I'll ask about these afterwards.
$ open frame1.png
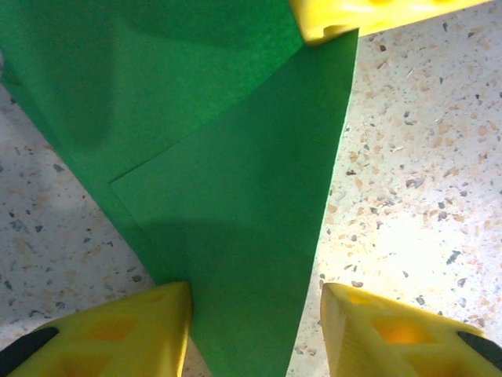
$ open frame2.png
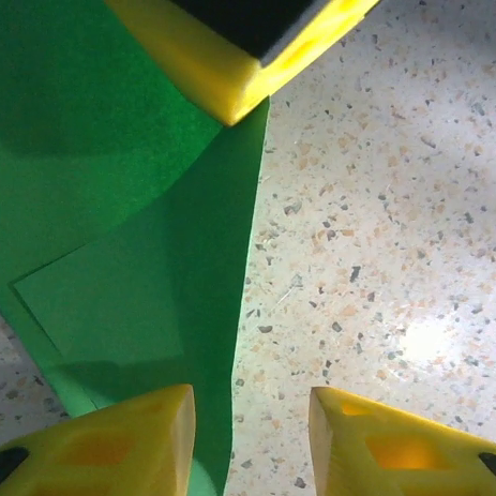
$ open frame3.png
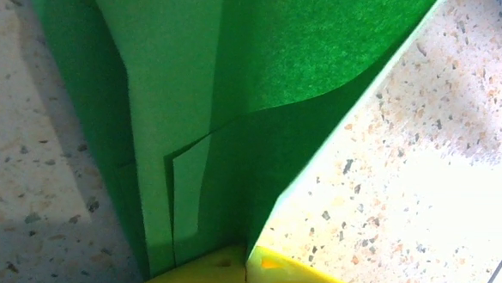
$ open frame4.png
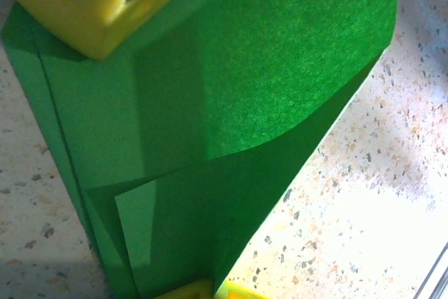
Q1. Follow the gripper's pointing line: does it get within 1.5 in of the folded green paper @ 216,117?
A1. no

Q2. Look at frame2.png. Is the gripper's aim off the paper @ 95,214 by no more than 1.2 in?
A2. no

